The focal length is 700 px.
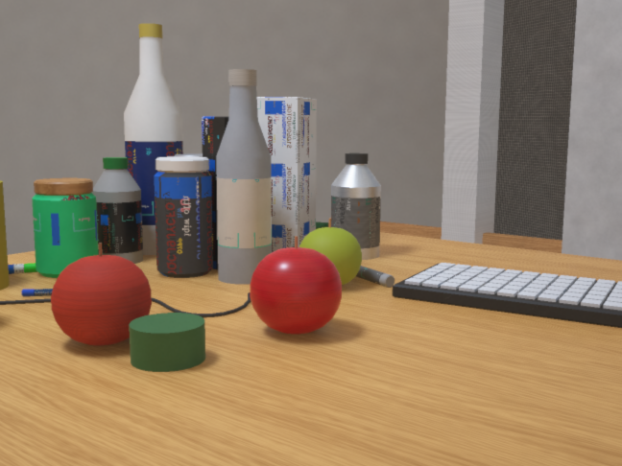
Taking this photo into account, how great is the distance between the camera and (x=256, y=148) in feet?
2.478

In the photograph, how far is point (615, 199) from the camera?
1797 mm

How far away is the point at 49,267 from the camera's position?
790 millimetres

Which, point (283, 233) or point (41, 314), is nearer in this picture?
point (41, 314)

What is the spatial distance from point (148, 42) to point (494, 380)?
65.3cm

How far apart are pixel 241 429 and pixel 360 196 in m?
0.527

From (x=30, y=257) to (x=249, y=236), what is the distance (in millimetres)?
337

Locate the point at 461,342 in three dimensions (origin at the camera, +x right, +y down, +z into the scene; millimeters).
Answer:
(121, 89, 565)

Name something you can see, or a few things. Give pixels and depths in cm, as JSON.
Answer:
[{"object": "jar", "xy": [183, 217], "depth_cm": 78.3}, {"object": "bottle", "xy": [243, 185], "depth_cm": 75.2}, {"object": "marker", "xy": [375, 276], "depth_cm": 76.6}, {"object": "box", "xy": [291, 165], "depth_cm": 90.3}]

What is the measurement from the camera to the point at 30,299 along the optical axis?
68.5 centimetres

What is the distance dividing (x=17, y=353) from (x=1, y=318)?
0.109m

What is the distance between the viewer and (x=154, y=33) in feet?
3.010

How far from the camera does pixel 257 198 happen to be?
760 millimetres

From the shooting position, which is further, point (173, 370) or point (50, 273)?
point (50, 273)

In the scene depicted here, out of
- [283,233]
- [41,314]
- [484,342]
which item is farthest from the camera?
[283,233]

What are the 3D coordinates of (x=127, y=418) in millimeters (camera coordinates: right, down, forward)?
(-109, 110, 419)

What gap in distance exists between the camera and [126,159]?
0.872 m

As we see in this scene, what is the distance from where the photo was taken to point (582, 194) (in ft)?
6.064
